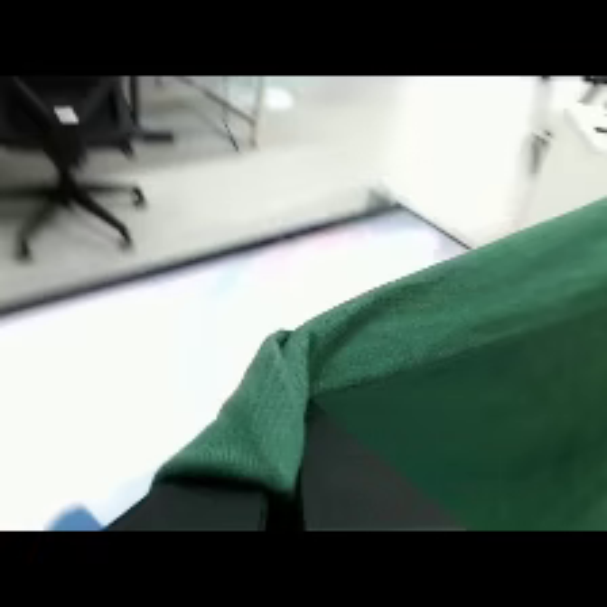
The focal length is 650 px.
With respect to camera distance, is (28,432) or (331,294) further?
(331,294)

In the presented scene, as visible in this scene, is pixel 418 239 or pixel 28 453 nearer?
pixel 28 453

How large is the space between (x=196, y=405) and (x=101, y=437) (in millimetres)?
138

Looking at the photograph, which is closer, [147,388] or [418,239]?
[147,388]

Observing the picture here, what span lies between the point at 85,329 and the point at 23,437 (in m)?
0.23

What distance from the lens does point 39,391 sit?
0.90 m

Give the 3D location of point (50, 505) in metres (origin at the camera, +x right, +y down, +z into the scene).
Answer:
(-0.271, 0.224, 0.759)

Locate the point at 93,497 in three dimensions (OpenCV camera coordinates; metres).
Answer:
(-0.226, 0.219, 0.776)

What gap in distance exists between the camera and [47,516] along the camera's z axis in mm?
748

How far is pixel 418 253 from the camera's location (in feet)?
4.36

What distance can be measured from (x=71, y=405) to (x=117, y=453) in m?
0.11

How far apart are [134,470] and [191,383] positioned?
0.17 m

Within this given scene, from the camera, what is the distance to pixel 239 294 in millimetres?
1142

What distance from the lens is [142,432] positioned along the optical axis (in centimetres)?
86.8

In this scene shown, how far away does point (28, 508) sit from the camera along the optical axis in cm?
75.3

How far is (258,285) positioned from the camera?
46.03 inches

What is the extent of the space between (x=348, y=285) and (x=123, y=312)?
0.41 metres

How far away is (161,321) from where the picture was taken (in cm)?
105.8

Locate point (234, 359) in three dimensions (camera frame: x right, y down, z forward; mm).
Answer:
(-75, 70, 1005)

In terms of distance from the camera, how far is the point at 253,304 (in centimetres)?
112.0

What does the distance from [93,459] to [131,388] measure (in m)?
0.13
